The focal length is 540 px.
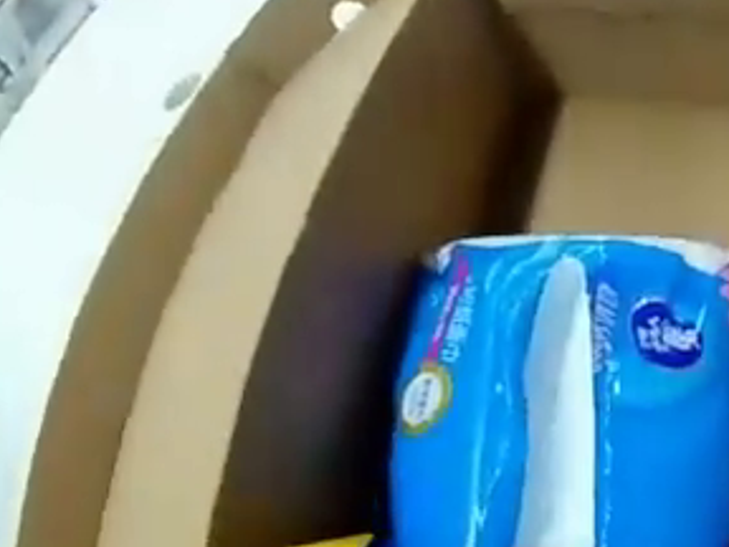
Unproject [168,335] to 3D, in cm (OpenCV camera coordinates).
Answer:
(-8.6, 2.4, 22.0)

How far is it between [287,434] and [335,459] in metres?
0.018

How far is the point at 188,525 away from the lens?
0.364 feet

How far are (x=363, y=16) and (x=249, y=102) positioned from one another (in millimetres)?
98

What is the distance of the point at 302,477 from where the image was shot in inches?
4.77

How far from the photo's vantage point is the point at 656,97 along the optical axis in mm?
194

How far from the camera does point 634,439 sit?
93 mm

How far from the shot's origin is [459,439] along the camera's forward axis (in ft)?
0.357

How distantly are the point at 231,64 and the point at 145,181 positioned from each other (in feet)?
0.264

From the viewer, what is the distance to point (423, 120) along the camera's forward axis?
16.1 cm

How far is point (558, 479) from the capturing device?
9.6 centimetres

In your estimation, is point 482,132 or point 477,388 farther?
point 482,132

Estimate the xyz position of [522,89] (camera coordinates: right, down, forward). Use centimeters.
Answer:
(6.3, -7.9, 21.3)

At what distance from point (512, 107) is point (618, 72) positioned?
4.7cm

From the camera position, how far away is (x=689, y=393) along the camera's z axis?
0.094 metres

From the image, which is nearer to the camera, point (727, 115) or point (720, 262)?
point (720, 262)

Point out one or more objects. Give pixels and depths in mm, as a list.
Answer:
- open shoe box (218, 360): 135 mm
- blue tissue pack (558, 487): 95 mm
